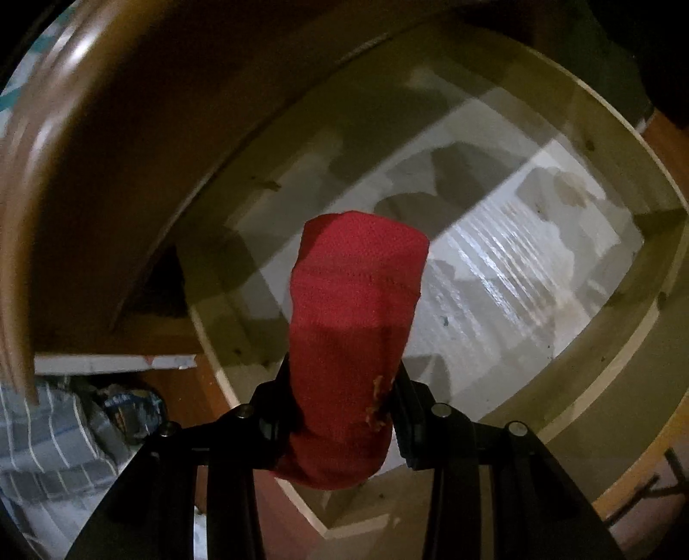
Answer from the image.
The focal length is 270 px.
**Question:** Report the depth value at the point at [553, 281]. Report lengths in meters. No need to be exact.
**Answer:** It's about 0.15 m away.

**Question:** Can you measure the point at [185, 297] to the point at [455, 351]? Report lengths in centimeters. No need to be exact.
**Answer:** Best guess: 20 cm.

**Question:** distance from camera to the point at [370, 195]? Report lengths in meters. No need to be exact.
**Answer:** Close to 0.21 m.

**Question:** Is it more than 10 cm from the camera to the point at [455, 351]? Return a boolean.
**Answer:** True

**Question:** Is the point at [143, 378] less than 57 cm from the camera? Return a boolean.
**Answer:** False

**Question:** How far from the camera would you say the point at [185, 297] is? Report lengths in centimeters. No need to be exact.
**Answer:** Approximately 18 cm.

